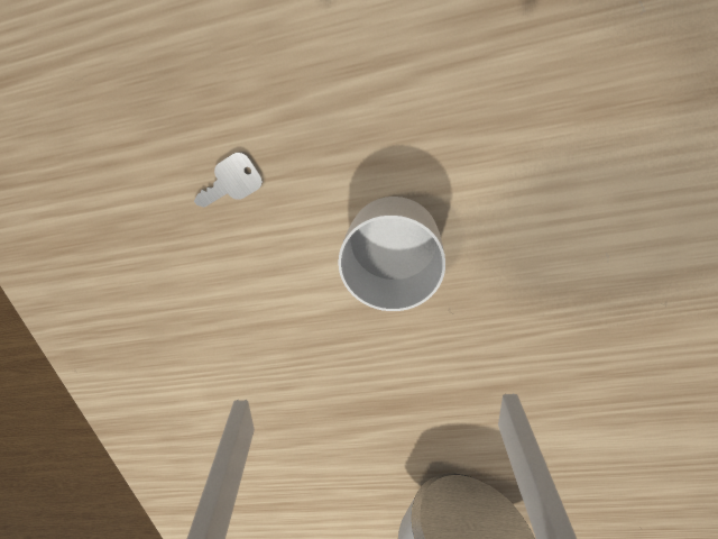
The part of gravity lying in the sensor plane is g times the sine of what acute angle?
28°
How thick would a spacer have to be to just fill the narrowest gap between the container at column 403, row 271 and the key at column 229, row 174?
50 millimeters
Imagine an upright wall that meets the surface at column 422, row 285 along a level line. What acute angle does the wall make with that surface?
2°
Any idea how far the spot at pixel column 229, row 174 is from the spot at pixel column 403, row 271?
104 millimeters
